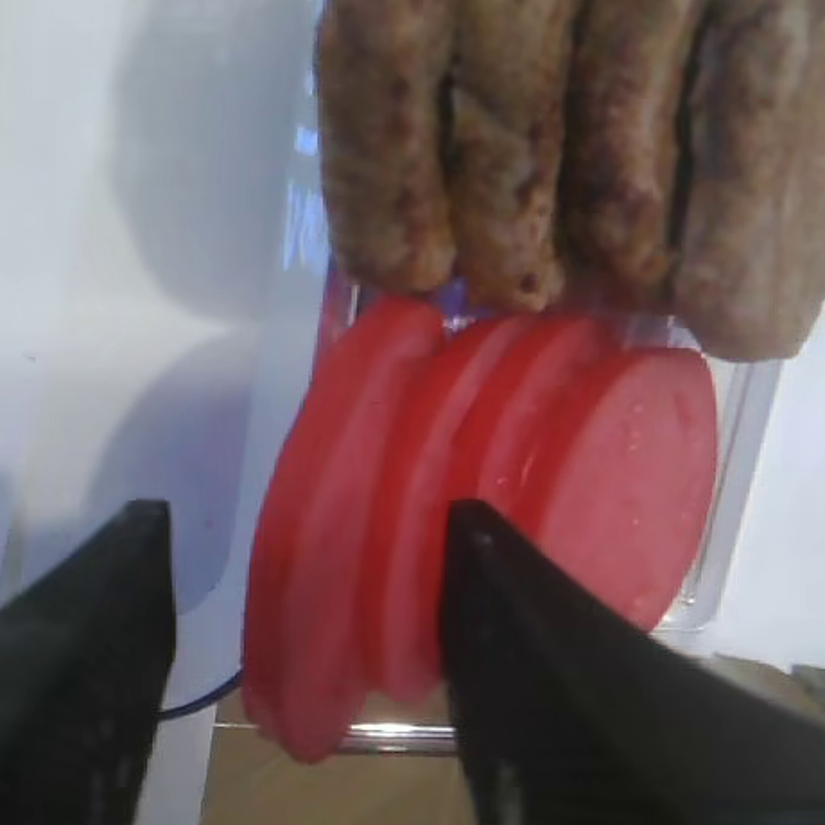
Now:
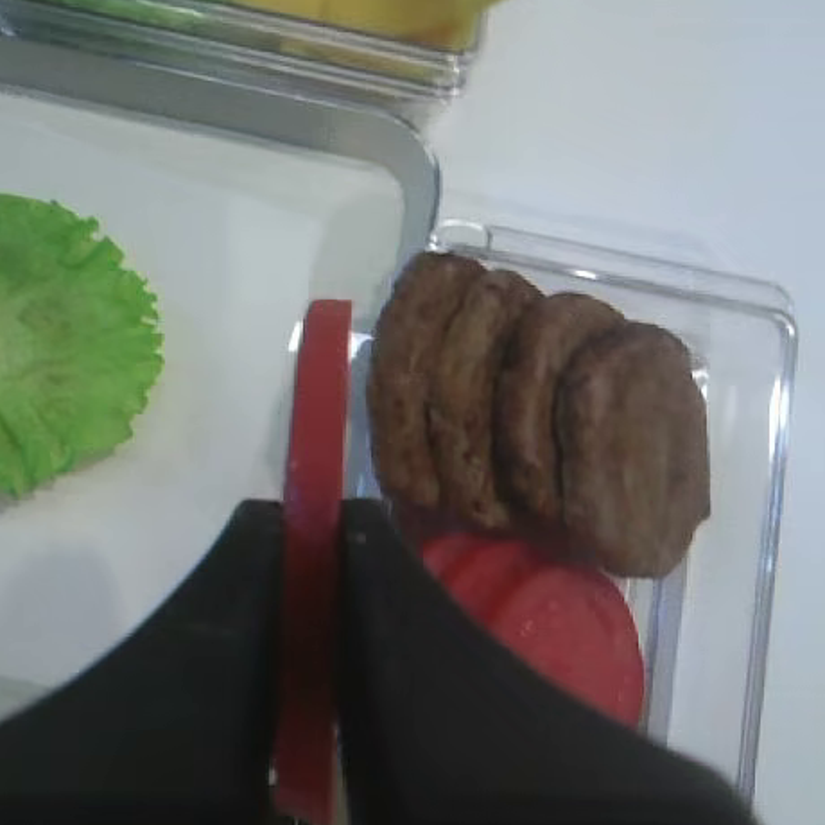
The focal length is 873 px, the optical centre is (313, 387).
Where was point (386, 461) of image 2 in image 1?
[361, 217]
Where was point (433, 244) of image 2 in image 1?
out of view
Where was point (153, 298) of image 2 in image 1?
out of view
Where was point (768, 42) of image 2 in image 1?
out of view
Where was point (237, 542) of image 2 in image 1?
on the gripper
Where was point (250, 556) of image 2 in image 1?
on the gripper
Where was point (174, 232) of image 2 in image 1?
out of view
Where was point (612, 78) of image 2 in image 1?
out of view
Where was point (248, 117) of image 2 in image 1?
out of view
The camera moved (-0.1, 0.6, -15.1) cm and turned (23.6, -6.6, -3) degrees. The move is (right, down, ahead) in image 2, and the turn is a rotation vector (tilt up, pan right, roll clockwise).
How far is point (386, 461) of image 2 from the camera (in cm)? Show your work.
In image 1: (361, 217)
Lens distortion: small
Without the rotation = (361, 217) rotated by (-23.6, 6.6, 3) degrees = (464, 588)
Parallax in y = 588 - 461 = 127 px
Pixels from centre = 588 - 387 = 201 px
Depth = (focal length · move down - pixels from centre · move ahead) / parallax = (873 · 0.6 - 201 · (-15.1)) / 127 = (523.8 - (-3035.1)) / 127 = 3558.9 / 127 = 28.0 cm
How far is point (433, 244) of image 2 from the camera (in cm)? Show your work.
In image 1: out of view, so can't triangulate
Depth ≈ 34.0 cm
